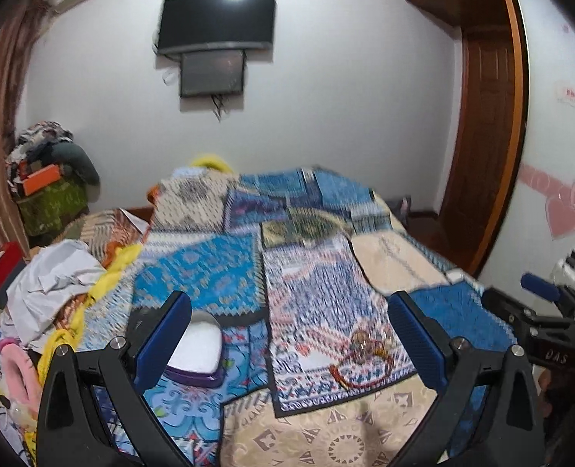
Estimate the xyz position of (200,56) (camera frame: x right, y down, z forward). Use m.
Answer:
(-0.522, -1.041, 1.024)

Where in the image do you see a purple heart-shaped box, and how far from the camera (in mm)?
[197,353], 231 mm

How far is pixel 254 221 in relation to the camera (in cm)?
72.2

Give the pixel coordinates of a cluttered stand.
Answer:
(48, 194)

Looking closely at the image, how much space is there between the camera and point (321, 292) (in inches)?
11.86

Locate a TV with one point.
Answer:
[216,18]

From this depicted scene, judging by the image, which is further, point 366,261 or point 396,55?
point 396,55

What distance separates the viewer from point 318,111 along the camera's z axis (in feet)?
4.68

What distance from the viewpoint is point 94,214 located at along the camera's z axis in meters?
0.85

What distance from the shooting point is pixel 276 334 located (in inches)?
10.34

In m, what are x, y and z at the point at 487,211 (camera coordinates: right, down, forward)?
(1.530, -0.152, 1.307)

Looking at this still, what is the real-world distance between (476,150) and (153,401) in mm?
2284

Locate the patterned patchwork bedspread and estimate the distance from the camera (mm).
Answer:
(304,297), 303 mm

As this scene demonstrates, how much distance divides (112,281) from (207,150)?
1207mm

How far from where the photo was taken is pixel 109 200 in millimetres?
1369

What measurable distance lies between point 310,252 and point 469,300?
0.30m

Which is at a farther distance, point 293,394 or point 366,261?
point 366,261

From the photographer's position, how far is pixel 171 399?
0.607 feet

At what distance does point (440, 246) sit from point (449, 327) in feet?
6.34

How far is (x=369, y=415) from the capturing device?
5.81 inches
